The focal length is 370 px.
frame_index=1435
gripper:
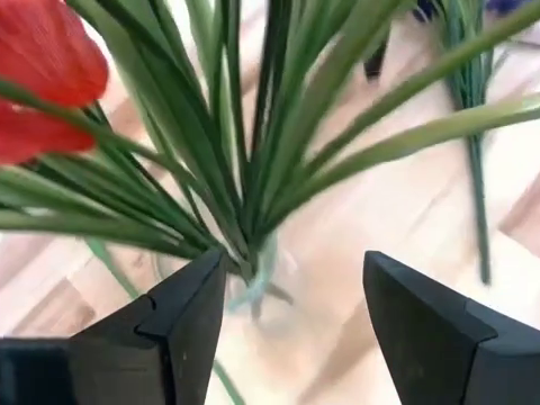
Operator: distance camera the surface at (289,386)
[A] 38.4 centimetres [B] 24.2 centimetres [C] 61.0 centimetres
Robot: B
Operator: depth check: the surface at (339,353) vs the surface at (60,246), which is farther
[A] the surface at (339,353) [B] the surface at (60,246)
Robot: B
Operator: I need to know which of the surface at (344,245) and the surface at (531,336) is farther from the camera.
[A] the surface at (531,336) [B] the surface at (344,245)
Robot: B
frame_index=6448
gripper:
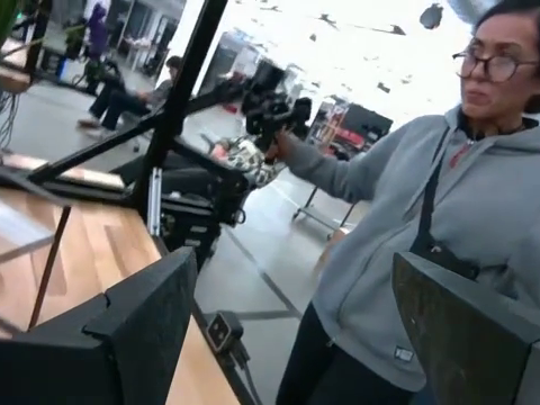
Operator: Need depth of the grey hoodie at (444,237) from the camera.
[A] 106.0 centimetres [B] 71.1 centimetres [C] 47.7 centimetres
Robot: B
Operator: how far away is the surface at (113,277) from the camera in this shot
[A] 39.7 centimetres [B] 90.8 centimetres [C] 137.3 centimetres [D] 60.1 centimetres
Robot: D
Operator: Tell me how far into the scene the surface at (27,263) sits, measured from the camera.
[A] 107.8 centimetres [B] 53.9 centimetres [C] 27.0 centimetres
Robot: B
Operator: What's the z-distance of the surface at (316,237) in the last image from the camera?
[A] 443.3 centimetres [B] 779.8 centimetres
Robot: A
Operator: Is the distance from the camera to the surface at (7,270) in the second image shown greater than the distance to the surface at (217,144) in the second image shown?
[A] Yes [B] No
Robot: B
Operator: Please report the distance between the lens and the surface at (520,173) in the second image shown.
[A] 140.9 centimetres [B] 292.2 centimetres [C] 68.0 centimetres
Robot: C
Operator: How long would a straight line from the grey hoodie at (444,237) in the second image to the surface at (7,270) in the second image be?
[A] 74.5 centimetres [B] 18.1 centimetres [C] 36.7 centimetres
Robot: A
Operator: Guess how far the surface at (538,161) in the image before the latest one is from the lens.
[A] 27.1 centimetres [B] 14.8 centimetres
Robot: A
